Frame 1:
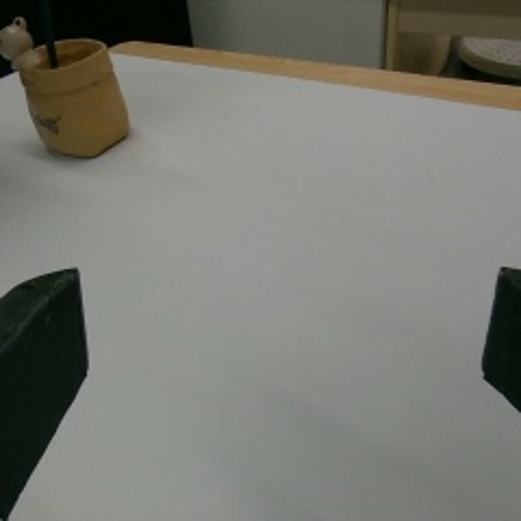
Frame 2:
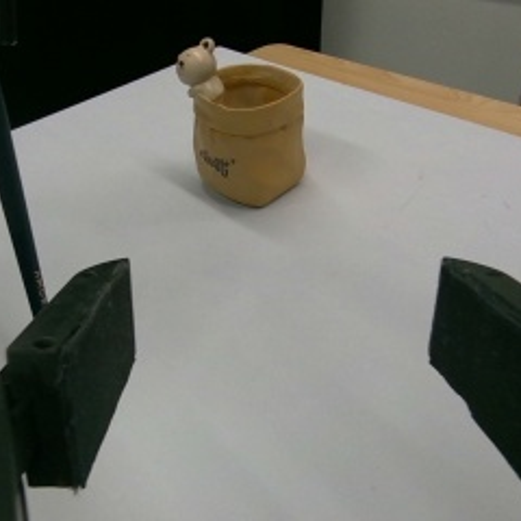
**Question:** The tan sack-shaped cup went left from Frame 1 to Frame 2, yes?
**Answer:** no

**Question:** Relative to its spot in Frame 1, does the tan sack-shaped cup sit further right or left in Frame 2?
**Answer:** right

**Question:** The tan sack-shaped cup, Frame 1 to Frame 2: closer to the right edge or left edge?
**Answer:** right edge

